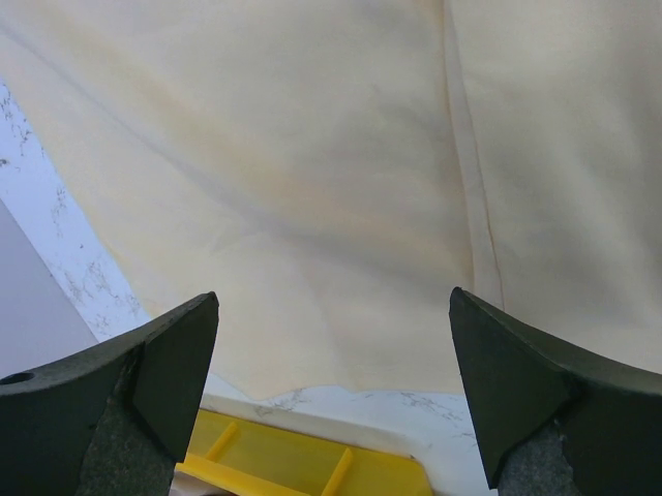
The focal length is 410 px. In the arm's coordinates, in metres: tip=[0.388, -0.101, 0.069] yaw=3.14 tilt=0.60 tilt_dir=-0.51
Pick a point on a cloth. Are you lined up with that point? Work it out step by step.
Cloth: pixel (325, 162)
Where the gripper would land if lowered straight down: (393, 231)
Offset right in the picture ≈ -0.035 m
Offset up in the picture ≈ 0.027 m
Picture right, in the arm's axes = (cos(yaw), sin(yaw)) = (cos(3.14), sin(3.14)) = (-1.000, 0.002)
Picture up, in the arm's axes = (-sin(yaw), cos(yaw)) = (-0.002, -1.000)
Move = offset right * picture right + offset up * picture up = -0.035 * (-1.000, 0.002) + 0.027 * (-0.002, -1.000) = (0.035, -0.027) m
New position = tip + move = (0.388, -0.101) + (0.035, -0.027) = (0.423, -0.128) m
Distance to move = sqrt(0.035^2 + (-0.027)^2) = 0.044 m
Lined up (within 0.02 m)? 0.044 >= 0.02, so no
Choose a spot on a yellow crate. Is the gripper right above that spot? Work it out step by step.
Yellow crate: pixel (249, 459)
Where the gripper would land if lowered straight down: (393, 231)
Offset right in the picture ≈ -0.087 m
Offset up in the picture ≈ -0.214 m
Picture right, in the arm's axes = (cos(yaw), sin(yaw)) = (cos(3.14), sin(3.14)) = (-1.000, 0.002)
Picture up, in the arm's axes = (-sin(yaw), cos(yaw)) = (-0.002, -1.000)
Move = offset right * picture right + offset up * picture up = -0.087 * (-1.000, 0.002) + (-0.214) * (-0.002, -1.000) = (0.087, 0.214) m
New position = tip + move = (0.388, -0.101) + (0.087, 0.214) = (0.475, 0.113) m
Distance to move = sqrt(0.087^2 + 0.214^2) = 0.231 m
Lined up (within 0.02 m)? 0.231 >= 0.02, so no
